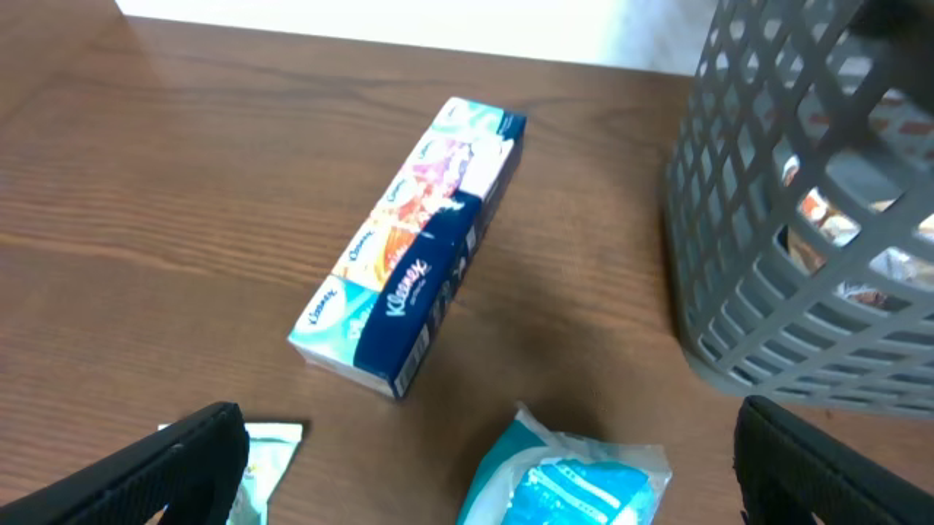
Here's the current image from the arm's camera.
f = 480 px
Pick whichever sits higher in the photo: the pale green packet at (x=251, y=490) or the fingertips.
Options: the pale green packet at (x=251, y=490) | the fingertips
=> the fingertips
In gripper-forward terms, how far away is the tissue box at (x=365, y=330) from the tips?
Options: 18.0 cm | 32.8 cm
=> 18.0 cm
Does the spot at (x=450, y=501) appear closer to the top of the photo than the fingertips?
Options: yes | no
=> no
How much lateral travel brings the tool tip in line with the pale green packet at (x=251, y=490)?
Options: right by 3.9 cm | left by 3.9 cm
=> left by 3.9 cm
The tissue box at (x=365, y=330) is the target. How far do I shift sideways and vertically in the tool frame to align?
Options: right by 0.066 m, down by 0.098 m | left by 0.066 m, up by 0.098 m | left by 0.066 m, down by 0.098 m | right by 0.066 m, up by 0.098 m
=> left by 0.066 m, down by 0.098 m
